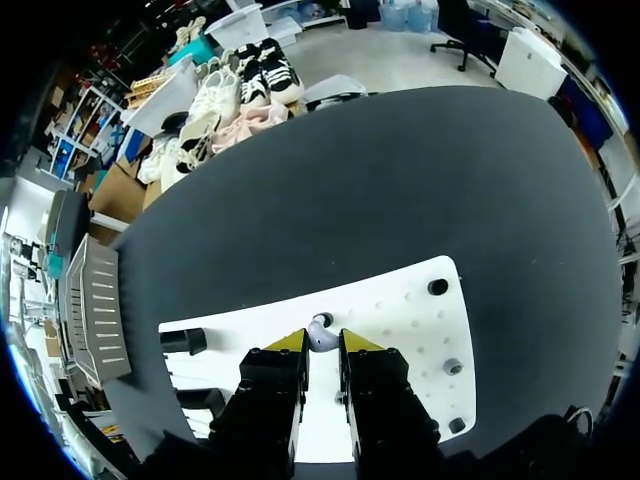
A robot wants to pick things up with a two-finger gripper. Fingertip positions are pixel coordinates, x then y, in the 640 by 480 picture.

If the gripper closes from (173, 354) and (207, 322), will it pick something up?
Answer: Yes

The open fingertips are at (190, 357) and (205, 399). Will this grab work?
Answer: No

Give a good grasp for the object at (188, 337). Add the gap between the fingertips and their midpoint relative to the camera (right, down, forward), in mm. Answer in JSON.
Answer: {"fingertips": [[184, 317], [193, 361]], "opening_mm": 44, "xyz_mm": [-129, 84, 157]}

